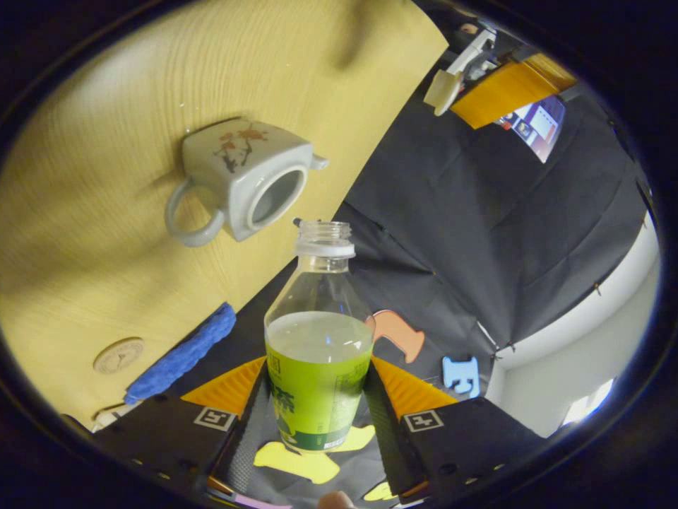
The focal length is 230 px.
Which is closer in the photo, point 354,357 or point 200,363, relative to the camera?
point 354,357

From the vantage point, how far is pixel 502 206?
877 millimetres

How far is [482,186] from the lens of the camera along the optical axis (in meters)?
0.859

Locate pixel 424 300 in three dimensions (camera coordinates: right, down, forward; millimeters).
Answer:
(377, 227, 927)

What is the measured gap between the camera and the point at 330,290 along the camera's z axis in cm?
11.2

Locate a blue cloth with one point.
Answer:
(182, 353)

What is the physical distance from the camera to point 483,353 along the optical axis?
105.8cm

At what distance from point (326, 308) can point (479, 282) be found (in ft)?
3.643

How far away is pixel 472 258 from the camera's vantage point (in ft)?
2.933

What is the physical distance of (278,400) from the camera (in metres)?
0.105

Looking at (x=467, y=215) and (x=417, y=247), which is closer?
(x=467, y=215)

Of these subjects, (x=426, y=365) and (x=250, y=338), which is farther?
(x=426, y=365)

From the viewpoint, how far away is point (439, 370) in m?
0.810

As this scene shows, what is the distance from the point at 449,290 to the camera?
3.500ft

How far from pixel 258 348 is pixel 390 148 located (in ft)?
3.054

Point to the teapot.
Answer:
[242,187]

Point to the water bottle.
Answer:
[320, 339]

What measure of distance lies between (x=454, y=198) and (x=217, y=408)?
98.0 centimetres

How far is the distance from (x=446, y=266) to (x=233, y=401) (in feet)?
3.526

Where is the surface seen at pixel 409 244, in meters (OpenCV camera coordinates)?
(0.326, -0.054, 0.999)
